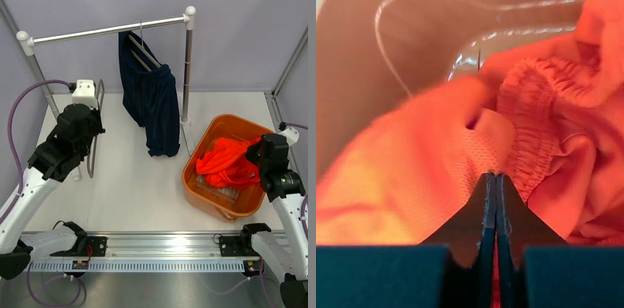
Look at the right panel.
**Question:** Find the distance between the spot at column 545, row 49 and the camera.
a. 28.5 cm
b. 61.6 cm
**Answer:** a

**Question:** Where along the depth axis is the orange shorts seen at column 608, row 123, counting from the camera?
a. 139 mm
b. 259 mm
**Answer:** b

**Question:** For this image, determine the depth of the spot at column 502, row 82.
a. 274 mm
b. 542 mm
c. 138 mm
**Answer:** a

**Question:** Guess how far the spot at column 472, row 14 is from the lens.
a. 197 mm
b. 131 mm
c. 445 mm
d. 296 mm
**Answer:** d

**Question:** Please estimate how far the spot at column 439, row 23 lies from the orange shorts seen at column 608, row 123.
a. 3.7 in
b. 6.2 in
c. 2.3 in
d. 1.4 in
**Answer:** b

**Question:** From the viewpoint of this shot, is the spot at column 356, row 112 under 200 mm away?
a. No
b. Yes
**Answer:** a

